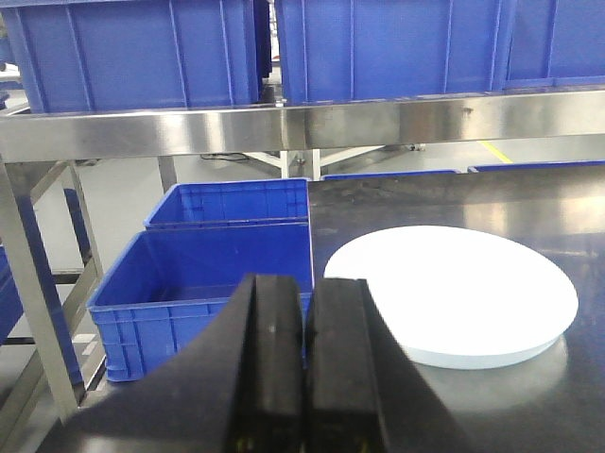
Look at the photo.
Q1. Range to the surface at (x=155, y=65)?
A1. roughly 654mm

Q2. Range to the shelf post at (x=32, y=283)?
A2. roughly 736mm

Q3. Range to the surface at (x=144, y=84)?
A3. roughly 663mm

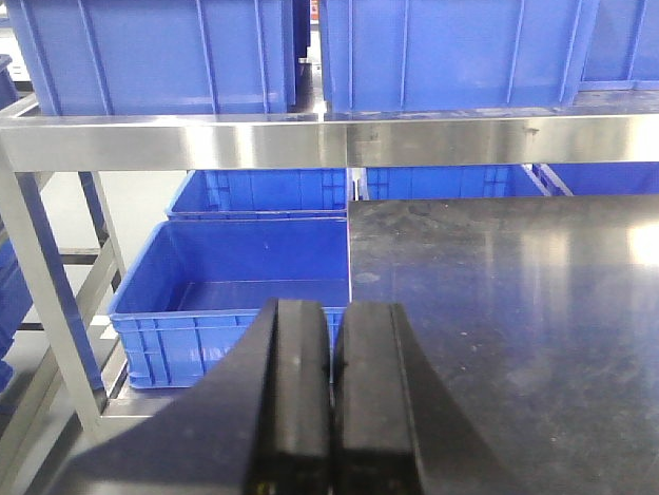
Q4. Range to the multi-level stainless-steel shelf at (x=310, y=140)?
A4. roughly 618mm

Q5. Range to the surface at (x=18, y=450)?
A5. roughly 1176mm

Q6. Range to the surface at (x=376, y=216)?
A6. roughly 619mm

